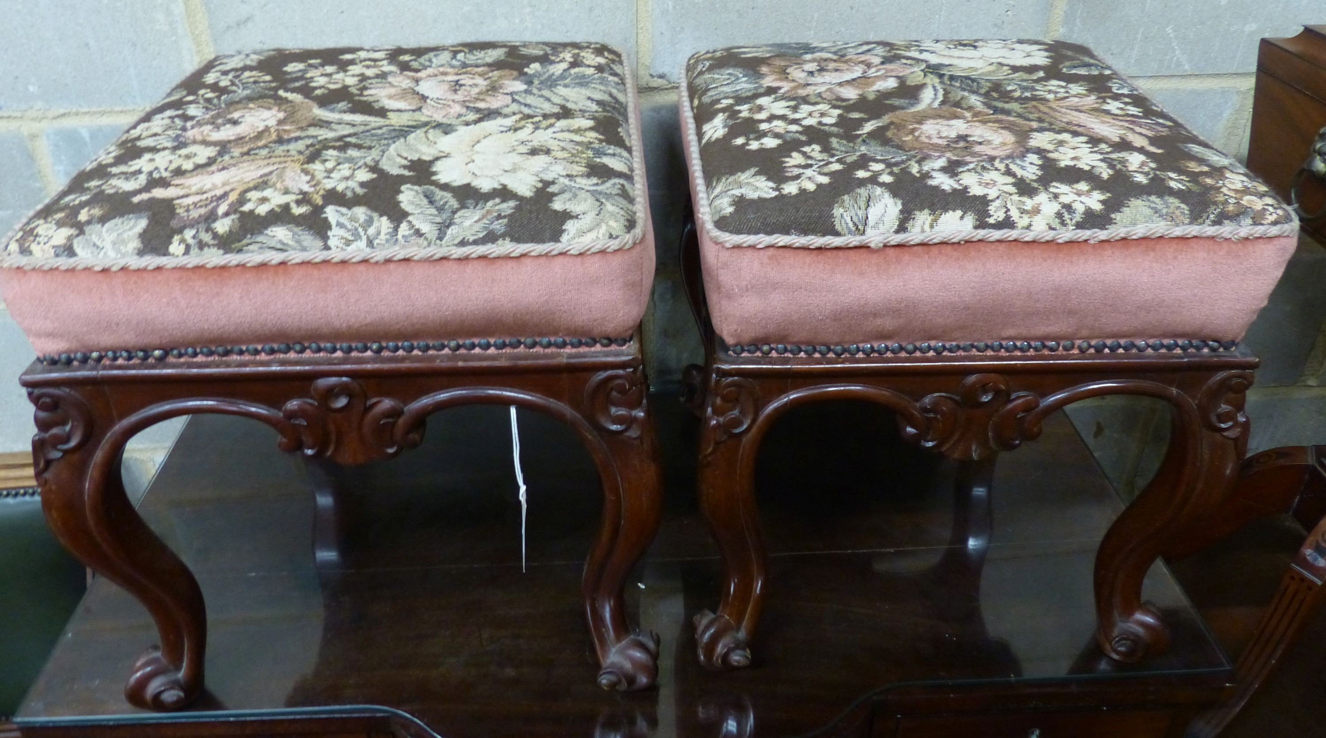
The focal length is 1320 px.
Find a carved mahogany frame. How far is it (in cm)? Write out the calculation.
Pixel: (345, 437)
Opposite edges: (37, 474), (653, 458)
Size in pixels = √((653 − 37)² + (474 − 458)²) = 616 px
Physical size ≈ 42.2 cm
Depth = focal length × physical size ÷ size in pixels = 1320 × 42.2 ÷ 616 = 90.4 cm
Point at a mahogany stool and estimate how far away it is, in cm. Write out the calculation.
Pixel: (967, 279)
Opposite edges: (696, 220), (1253, 358)
Size in pixels = √((1253 − 696)² + (358 − 220)²) = 574 px
Physical size ≈ 39.4 cm
Depth = focal length × physical size ÷ size in pixels = 1320 × 39.4 ÷ 574 = 90.6 cm
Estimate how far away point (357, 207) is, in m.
0.862
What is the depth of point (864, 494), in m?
1.279
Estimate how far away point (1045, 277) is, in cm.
86.6
